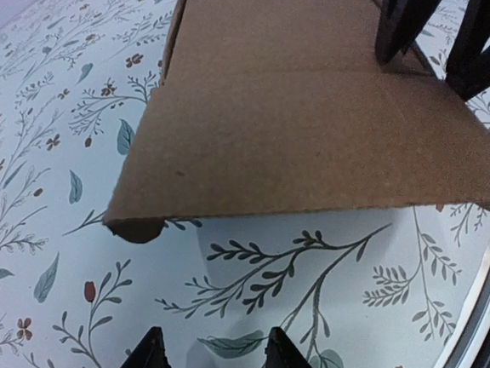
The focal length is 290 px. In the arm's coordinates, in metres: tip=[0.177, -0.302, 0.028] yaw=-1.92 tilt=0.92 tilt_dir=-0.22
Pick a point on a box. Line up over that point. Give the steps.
Box: at (275, 115)
Going straight down, the gripper lands at: (226, 340)
Offset right in the picture ≈ 0.024 m
Offset up in the picture ≈ 0.060 m
Picture right, in the arm's axes = (cos(yaw), sin(yaw)) = (cos(-1.92), sin(-1.92)) = (-0.342, -0.940)
Picture up, in the arm's axes = (-sin(yaw), cos(yaw)) = (0.940, -0.342)
Move = offset right × picture right + offset up × picture up = 0.024 × (-0.342, -0.940) + 0.060 × (0.940, -0.342) = (0.048, -0.043) m
New position = tip + move = (0.177, -0.302) + (0.048, -0.043) = (0.225, -0.345) m
Length of the move = √(0.048² + (-0.043)²) = 0.064 m
Lined up before the move (within 0.02 m)? 0.064 ≥ 0.02, so no
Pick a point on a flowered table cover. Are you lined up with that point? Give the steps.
Flowered table cover: at (52, 298)
Going straight down, the gripper lands at: (226, 340)
Offset right in the picture ≈ -0.098 m
Offset up in the picture ≈ 0.014 m
Picture right, in the arm's axes = (cos(yaw), sin(yaw)) = (cos(-1.92), sin(-1.92)) = (-0.342, -0.940)
Picture up, in the arm's axes = (-sin(yaw), cos(yaw)) = (0.940, -0.342)
Move = offset right × picture right + offset up × picture up = -0.098 × (-0.342, -0.940) + 0.014 × (0.940, -0.342) = (0.047, 0.087) m
New position = tip + move = (0.177, -0.302) + (0.047, 0.087) = (0.224, -0.215) m
Length of the move = √(0.047² + 0.087²) = 0.099 m
Lined up (within 0.02 m)? 0.099 ≥ 0.02, so no
